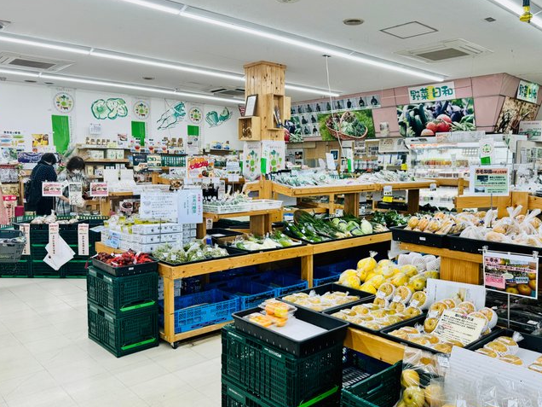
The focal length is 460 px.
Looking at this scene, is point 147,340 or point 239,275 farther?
point 239,275

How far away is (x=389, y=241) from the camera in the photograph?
6.14 m

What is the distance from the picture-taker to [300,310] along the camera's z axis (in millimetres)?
2677

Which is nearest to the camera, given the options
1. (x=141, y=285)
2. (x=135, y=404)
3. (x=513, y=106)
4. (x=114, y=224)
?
(x=135, y=404)

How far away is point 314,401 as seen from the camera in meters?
2.31

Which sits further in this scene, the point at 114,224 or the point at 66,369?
the point at 114,224

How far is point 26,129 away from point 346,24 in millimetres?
8475

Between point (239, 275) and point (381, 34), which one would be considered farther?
point (381, 34)

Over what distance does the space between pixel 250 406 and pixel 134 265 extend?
1.91 m

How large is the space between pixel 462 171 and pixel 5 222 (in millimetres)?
7009

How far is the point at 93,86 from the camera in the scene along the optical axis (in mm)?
11356

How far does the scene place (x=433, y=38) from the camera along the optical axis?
6.68 metres

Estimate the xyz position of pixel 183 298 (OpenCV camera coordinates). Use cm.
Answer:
(-86, 93, 452)

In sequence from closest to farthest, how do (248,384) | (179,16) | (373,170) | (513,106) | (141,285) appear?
1. (248,384)
2. (141,285)
3. (179,16)
4. (513,106)
5. (373,170)

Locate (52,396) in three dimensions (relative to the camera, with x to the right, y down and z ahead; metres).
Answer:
(-1.57, 1.39, 3.33)

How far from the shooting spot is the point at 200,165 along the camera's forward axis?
5664 millimetres

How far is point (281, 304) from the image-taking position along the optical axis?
100 inches

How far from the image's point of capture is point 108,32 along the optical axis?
6.71 meters

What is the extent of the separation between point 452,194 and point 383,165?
8.70 ft

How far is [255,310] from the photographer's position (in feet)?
8.91

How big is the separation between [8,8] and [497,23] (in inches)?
243

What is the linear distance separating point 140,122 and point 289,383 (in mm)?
11600

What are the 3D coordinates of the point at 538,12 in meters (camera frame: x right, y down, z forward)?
(3.23, -2.31, 5.43)
